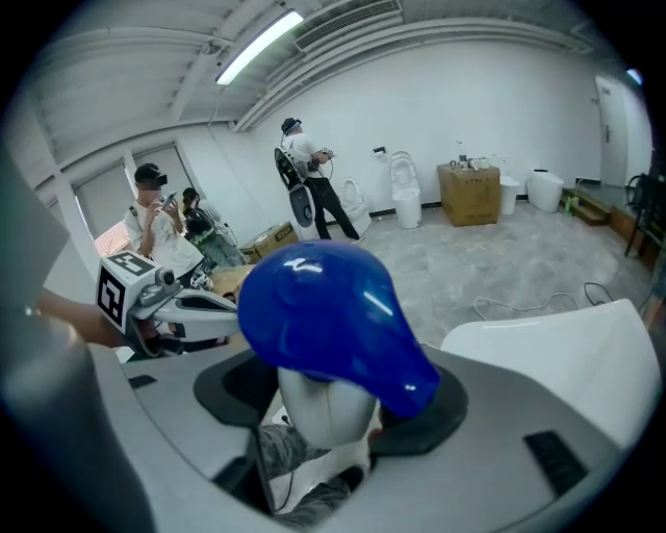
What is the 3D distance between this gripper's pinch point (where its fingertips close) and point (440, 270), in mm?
1431

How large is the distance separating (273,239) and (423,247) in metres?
1.822

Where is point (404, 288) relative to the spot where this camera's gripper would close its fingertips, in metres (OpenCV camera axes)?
(0.603, 0.174, 1.075)

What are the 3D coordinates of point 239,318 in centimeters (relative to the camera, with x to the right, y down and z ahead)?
(-4.9, 3.2, 7.7)

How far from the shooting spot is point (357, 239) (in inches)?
80.73

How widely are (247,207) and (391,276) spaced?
260.6cm

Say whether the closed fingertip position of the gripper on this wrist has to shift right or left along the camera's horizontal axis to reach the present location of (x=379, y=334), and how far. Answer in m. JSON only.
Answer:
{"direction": "right", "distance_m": 0.032}

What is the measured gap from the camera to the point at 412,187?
6.251 feet

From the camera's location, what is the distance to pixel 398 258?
4.999 ft

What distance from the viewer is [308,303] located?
0.245 ft

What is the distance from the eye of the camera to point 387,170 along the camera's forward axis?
2.211 m

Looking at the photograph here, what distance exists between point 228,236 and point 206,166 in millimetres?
1281

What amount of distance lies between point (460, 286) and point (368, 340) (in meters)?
1.317

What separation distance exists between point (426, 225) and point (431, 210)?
0.535m

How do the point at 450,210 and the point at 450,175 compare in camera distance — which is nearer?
the point at 450,175

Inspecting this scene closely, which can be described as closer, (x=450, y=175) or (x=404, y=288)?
(x=404, y=288)

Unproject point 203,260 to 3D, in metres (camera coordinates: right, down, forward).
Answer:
(-1.050, 0.002, 1.104)

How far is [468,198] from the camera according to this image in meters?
1.328

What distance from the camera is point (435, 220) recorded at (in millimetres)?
1876

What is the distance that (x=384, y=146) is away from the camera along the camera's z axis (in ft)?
6.625

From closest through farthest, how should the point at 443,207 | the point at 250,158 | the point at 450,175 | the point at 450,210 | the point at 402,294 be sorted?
the point at 402,294, the point at 450,175, the point at 450,210, the point at 443,207, the point at 250,158

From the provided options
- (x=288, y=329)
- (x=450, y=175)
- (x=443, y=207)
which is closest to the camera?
(x=288, y=329)

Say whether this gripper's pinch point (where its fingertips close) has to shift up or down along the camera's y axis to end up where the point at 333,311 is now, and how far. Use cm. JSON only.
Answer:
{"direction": "up", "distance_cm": 2.8}

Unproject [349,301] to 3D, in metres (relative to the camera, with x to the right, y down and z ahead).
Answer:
(0.009, 0.020, 0.075)

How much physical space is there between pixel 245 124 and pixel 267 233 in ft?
7.401

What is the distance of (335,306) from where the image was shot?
7.5cm
